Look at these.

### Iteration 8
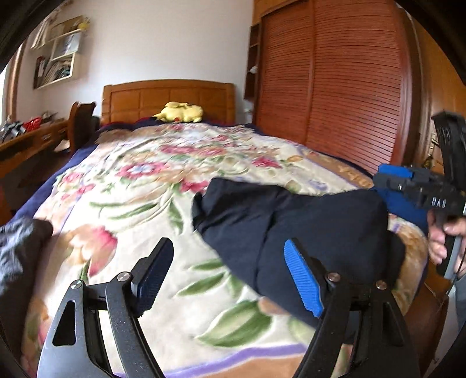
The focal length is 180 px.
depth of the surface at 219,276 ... 26 cm
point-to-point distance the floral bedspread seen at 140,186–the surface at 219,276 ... 39 cm
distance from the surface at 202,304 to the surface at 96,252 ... 22 cm

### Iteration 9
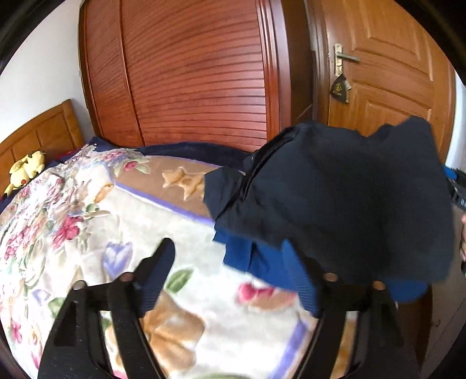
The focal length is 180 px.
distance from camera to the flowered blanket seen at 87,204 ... 46 cm
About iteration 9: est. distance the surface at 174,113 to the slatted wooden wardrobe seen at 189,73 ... 17 cm
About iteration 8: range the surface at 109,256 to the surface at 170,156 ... 64 cm
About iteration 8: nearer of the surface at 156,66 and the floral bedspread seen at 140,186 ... The floral bedspread seen at 140,186
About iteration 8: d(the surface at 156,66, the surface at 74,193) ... 170 cm
